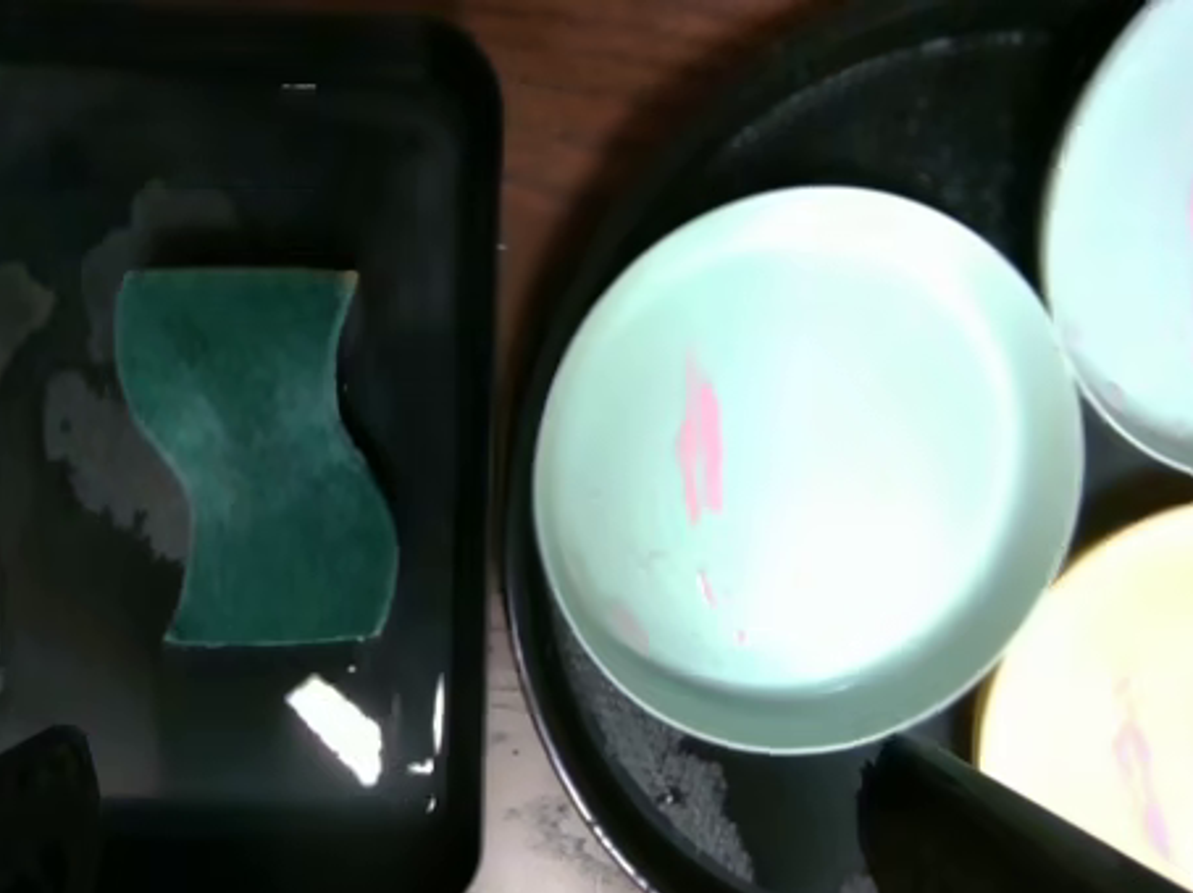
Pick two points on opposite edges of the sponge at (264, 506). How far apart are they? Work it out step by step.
True size ≈ 11.4 cm
Edge pixels: (228, 268), (286, 644)
Size in pixels = sqrt((286 - 228)^2 + (644 - 268)^2) = 380 px
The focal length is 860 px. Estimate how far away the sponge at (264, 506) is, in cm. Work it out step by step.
Depth = focal length * true size / size in pixels = 860 * 11.4 / 380 = 25.8 cm
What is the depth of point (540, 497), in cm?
27.4
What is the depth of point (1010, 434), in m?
0.295
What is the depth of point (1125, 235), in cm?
28.5
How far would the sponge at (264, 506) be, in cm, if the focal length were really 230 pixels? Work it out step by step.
Depth = focal length * true size / size in pixels = 230 * 11.4 / 380 = 6.9 cm
